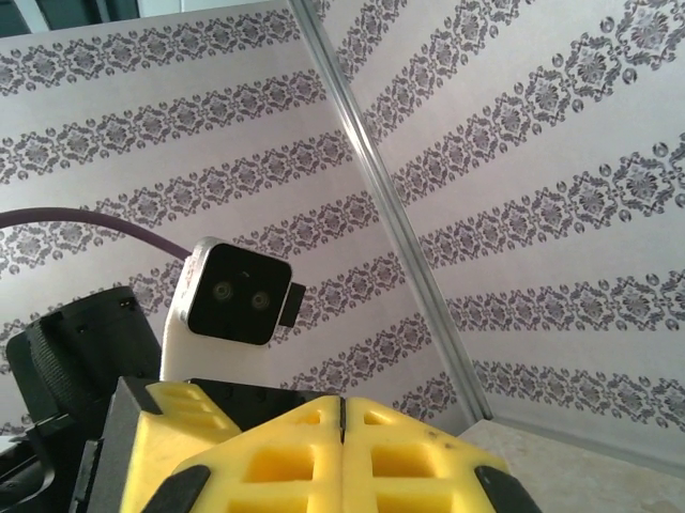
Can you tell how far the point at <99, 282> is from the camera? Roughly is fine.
67cm
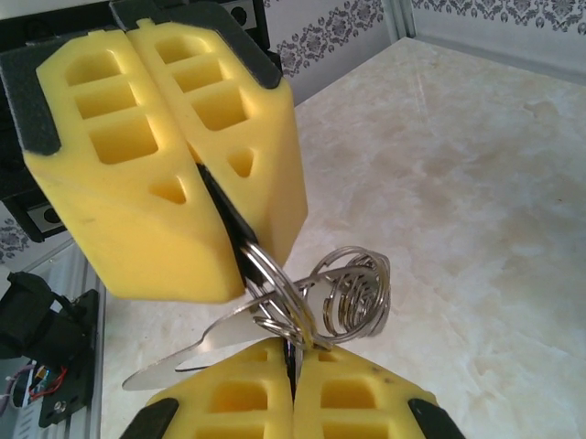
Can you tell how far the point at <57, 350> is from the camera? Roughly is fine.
46cm
